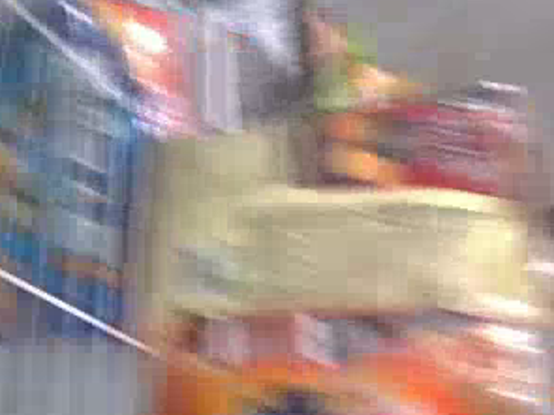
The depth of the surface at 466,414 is 33.4 cm.
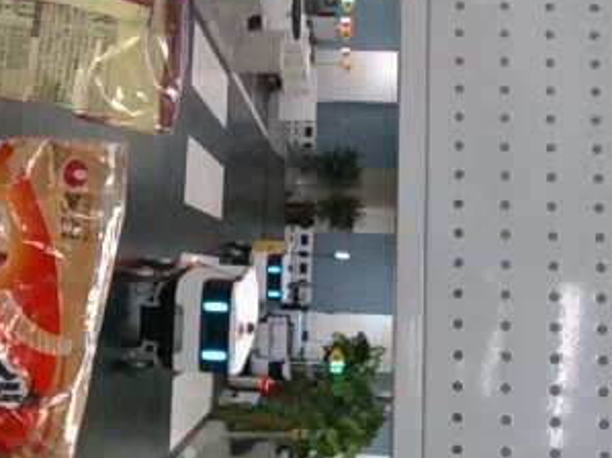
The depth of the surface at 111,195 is 41.8 cm.
